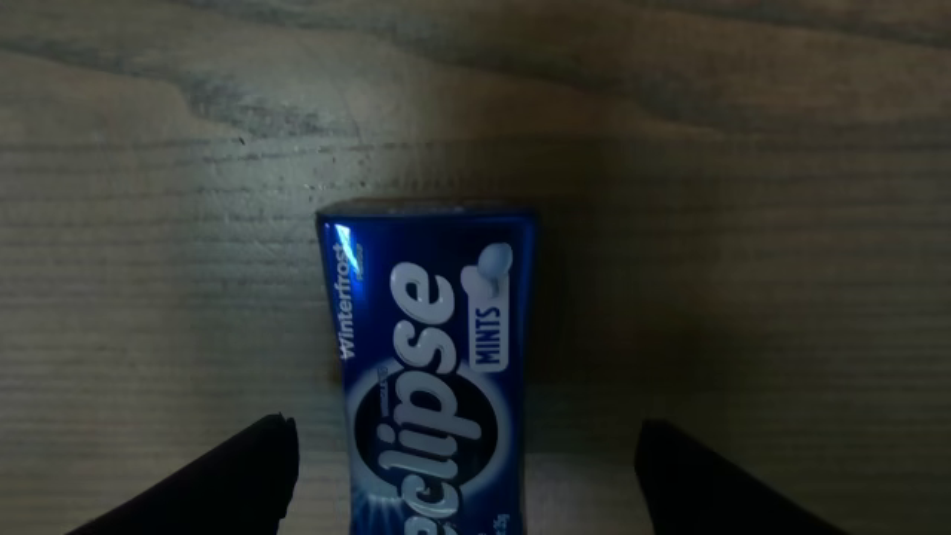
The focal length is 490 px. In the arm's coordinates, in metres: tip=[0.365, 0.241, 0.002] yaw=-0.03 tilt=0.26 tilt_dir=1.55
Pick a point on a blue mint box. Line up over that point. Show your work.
Blue mint box: pixel (431, 401)
Spot straight below the gripper: (474, 421)
Gap right in the image ≈ -0.008 m
Gap up in the image ≈ 0.010 m
Image right, in the arm's axes = (cos(yaw), sin(yaw)) = (cos(-0.03), sin(-0.03)) = (1.000, -0.030)
Image up, in the arm's axes = (-sin(yaw), cos(yaw)) = (0.030, 1.000)
Move = gap right * image right + gap up * image up = -0.008 * (1.000, -0.030) + 0.010 * (0.030, 1.000) = (-0.008, 0.010) m
Target = tip + move = (0.365, 0.241) + (-0.008, 0.010) = (0.357, 0.251) m
Length of the move = sqrt((-0.008)^2 + 0.010^2) = 0.013 m
Lined up before moving (within 0.02 m)? 0.013 < 0.02, so yes
